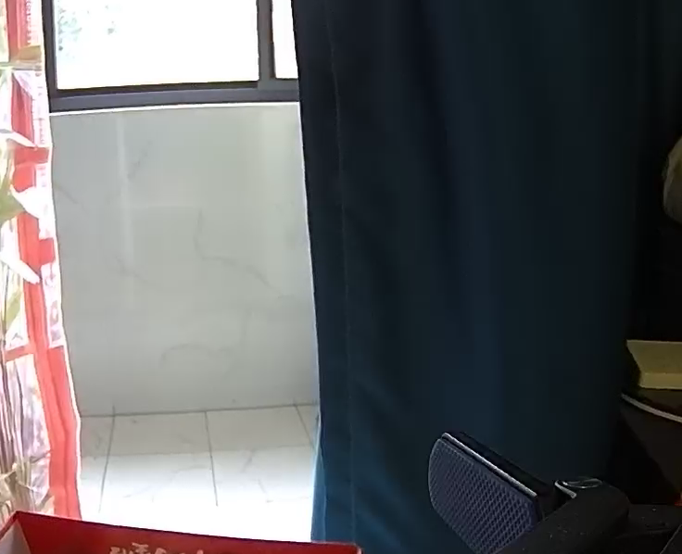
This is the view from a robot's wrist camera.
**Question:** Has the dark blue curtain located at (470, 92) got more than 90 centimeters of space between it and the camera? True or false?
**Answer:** False.

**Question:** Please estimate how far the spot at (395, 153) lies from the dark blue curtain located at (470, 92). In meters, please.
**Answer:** 0.080 meters.

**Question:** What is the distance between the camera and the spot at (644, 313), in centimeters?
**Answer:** 69.2 centimeters.

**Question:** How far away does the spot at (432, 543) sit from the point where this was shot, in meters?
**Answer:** 0.617 meters.

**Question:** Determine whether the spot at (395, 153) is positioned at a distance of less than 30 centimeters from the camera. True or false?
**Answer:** False.

